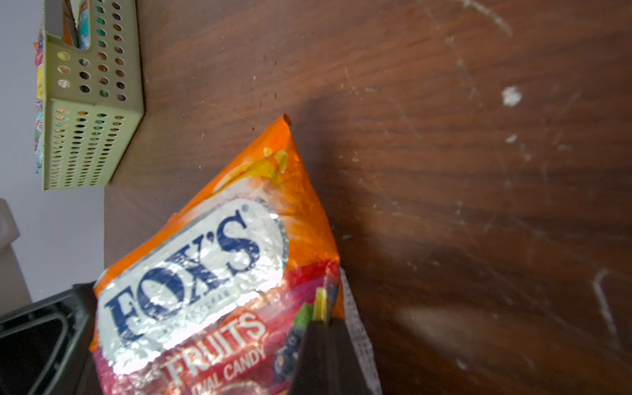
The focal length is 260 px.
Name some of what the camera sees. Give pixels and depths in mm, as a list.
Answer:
- pale green basket [92,114]: 287 mm
- bag [213,267]: 96 mm

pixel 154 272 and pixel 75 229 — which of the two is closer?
pixel 154 272

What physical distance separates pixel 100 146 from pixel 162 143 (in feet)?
0.51

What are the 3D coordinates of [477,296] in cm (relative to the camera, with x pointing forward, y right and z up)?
(7.7, 4.7, -2.7)

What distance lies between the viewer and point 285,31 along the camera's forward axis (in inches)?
5.06

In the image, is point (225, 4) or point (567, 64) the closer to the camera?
point (567, 64)

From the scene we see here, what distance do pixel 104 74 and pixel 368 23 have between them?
0.33 m

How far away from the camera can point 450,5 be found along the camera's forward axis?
0.08 m

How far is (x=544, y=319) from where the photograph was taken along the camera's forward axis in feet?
0.22

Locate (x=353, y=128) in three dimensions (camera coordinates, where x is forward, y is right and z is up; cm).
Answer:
(10.3, 1.5, 2.6)

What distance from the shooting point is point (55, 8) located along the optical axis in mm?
267

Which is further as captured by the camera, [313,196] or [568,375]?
[313,196]

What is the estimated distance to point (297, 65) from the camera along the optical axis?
0.405ft

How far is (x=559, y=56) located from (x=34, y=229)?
0.77 meters

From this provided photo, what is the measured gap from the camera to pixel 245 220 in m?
0.10

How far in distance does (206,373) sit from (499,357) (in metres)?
0.09

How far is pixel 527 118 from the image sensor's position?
0.07 m

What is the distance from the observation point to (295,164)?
0.10m
